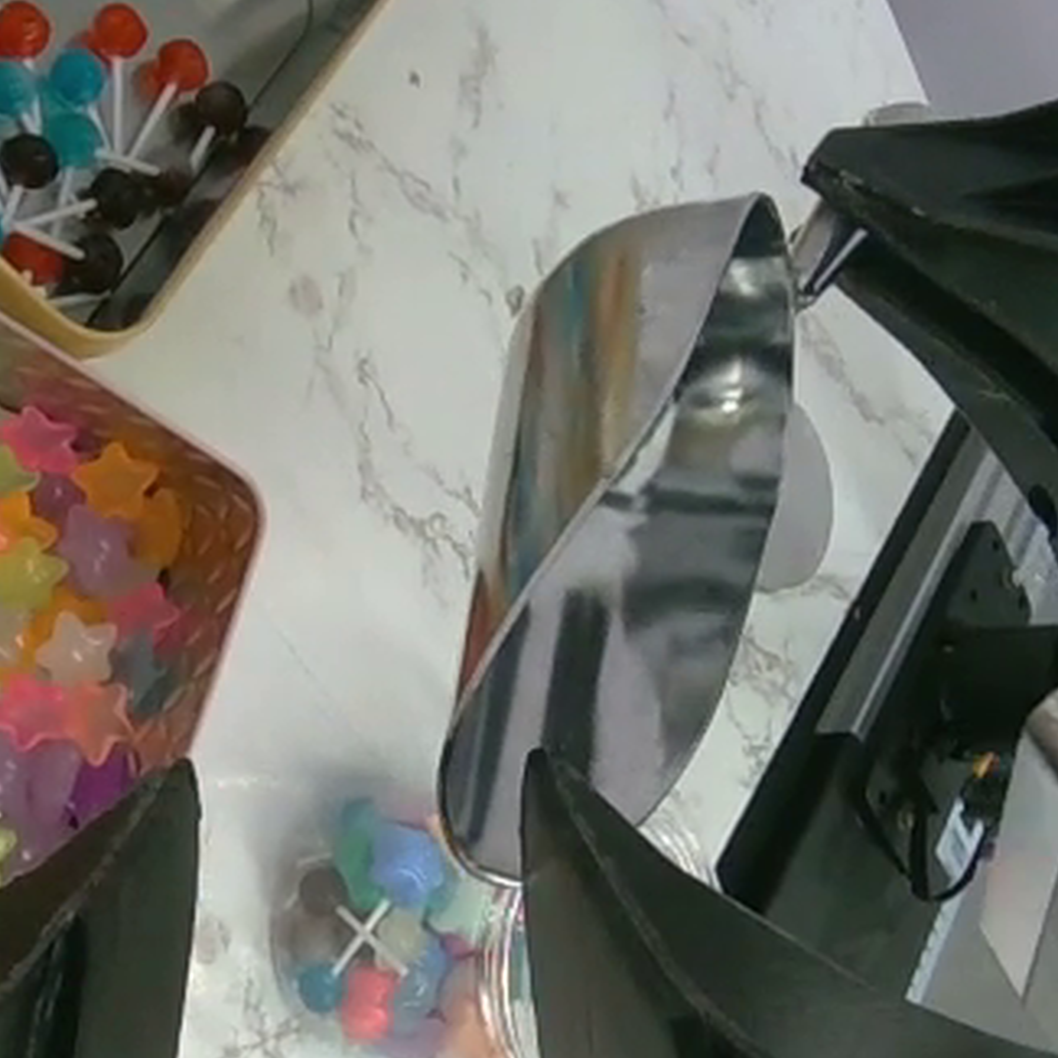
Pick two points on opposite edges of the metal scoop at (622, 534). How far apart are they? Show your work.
Actual size ≈ 3.9 cm
Opposite edges: (485, 512), (761, 558)
Size in pixels = √((761 - 485)² + (558 - 512)²) = 280 px
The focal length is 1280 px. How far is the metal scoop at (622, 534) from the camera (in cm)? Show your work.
Depth = focal length · actual size / size in pixels = 1280 · 3.9 / 280 = 17.8 cm
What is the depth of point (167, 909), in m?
0.124
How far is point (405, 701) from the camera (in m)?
0.412
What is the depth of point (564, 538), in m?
0.165
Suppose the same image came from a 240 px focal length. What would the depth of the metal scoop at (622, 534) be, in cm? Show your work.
Depth = focal length · actual size / size in pixels = 240 · 3.9 / 280 = 3.3 cm
